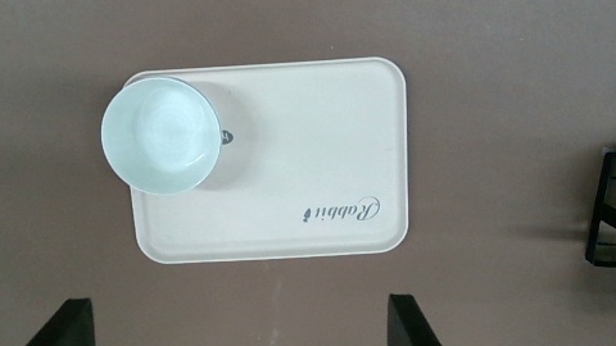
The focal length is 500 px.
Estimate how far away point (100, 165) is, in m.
0.561
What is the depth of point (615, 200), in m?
0.550
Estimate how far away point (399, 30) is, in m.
0.528
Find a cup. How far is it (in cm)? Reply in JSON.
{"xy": [163, 135], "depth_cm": 53.9}
